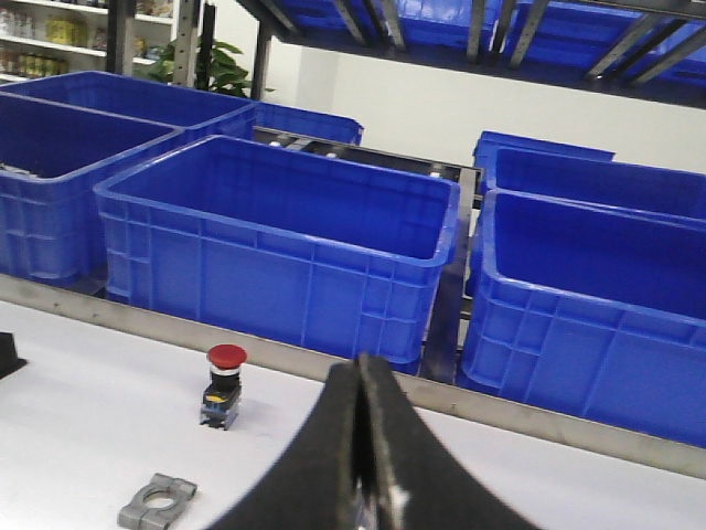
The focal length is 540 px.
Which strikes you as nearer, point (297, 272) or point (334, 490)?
point (334, 490)

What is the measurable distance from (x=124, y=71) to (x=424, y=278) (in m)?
1.149

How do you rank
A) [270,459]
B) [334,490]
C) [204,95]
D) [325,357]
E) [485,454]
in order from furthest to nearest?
[204,95]
[325,357]
[485,454]
[270,459]
[334,490]

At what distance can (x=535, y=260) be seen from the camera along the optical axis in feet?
2.547

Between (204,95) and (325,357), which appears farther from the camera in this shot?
(204,95)

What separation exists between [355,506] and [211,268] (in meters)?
0.562

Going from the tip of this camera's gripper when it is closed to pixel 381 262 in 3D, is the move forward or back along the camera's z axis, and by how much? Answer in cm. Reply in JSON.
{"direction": "forward", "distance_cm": 43.6}

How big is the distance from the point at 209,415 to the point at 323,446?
0.477 m

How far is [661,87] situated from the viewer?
1501 mm

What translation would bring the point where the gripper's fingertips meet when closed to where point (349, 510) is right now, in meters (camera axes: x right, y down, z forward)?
(-0.002, 0.000, -0.050)

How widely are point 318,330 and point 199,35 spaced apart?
4.961 ft

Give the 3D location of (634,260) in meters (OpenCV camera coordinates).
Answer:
(0.378, 0.009, 0.743)

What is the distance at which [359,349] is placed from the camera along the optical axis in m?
0.604

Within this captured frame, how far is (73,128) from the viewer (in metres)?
0.961

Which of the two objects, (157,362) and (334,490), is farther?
(157,362)

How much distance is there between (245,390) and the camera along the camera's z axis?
591 millimetres

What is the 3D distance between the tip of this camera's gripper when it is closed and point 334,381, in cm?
1.9

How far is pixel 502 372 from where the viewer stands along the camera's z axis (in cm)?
56.8

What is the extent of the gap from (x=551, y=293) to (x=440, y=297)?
0.236 metres

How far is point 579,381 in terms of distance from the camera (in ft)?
1.804

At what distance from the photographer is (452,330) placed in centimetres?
67.3

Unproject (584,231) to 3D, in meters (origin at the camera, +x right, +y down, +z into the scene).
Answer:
(0.310, -0.030, 0.743)

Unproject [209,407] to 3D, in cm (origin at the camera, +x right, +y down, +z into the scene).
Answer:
(-14.1, 14.6, 51.4)

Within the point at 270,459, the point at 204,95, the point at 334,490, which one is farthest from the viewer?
the point at 204,95

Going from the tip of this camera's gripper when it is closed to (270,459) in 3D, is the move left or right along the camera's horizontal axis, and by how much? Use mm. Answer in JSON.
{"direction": "left", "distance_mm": 80}

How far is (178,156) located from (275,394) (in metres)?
0.390

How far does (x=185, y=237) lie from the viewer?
1.995ft
